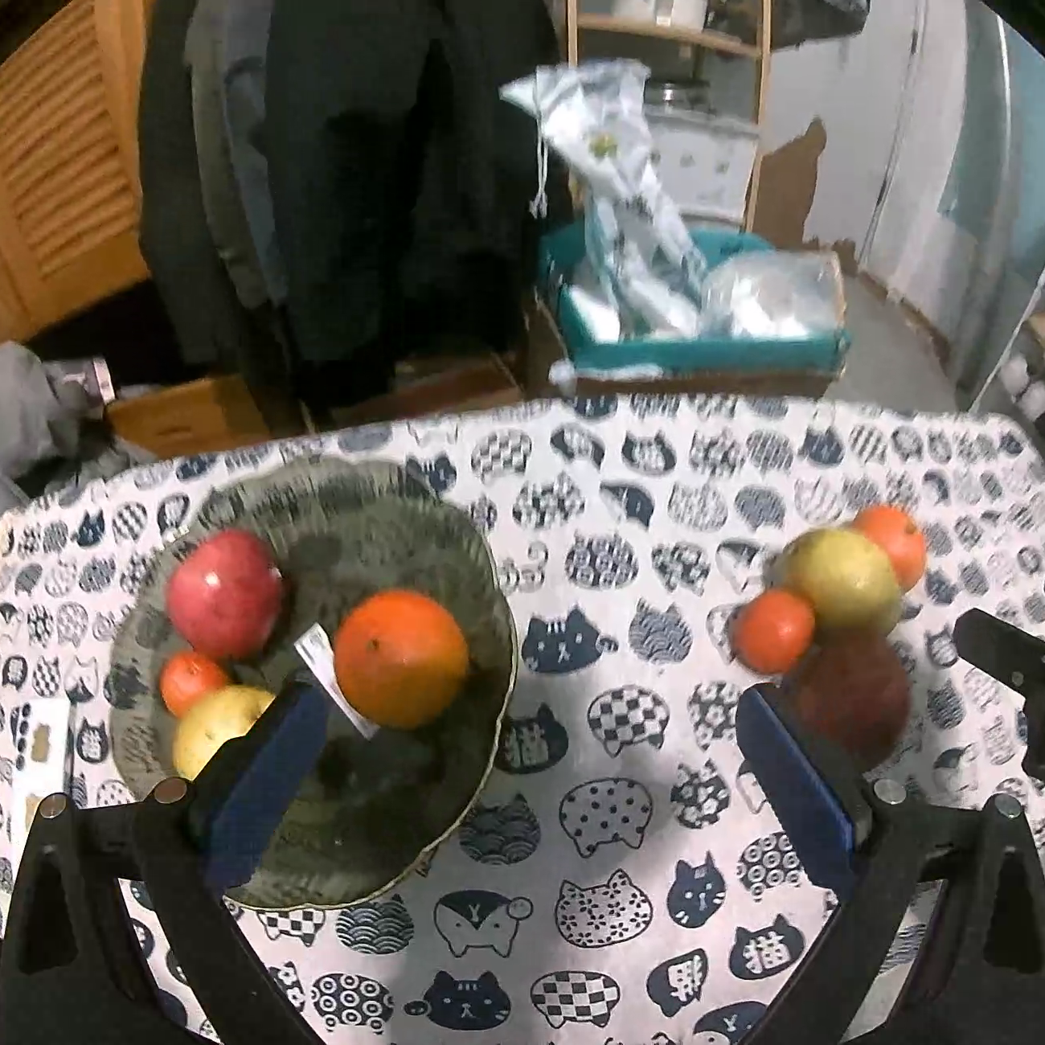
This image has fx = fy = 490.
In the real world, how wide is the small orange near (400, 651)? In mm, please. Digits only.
61

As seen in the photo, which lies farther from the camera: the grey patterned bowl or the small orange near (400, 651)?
grey patterned bowl

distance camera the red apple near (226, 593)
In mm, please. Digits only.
218

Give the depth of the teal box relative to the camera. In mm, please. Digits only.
546

